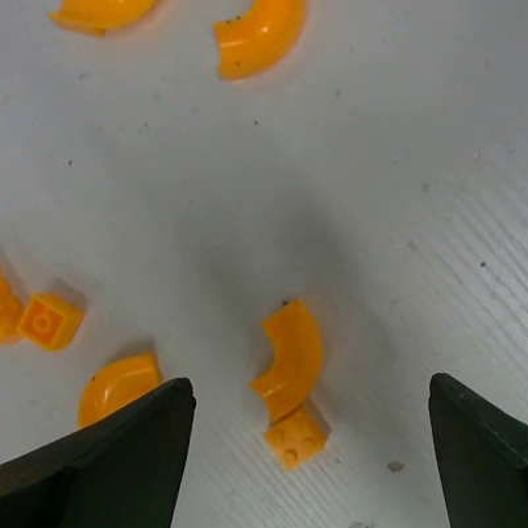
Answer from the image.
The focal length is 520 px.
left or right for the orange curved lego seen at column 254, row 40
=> left
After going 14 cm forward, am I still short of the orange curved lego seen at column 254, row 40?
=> no
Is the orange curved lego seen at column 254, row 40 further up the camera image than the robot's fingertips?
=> yes
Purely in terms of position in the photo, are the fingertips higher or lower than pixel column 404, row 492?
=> higher
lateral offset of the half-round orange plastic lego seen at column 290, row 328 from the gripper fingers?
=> left by 0.8 cm
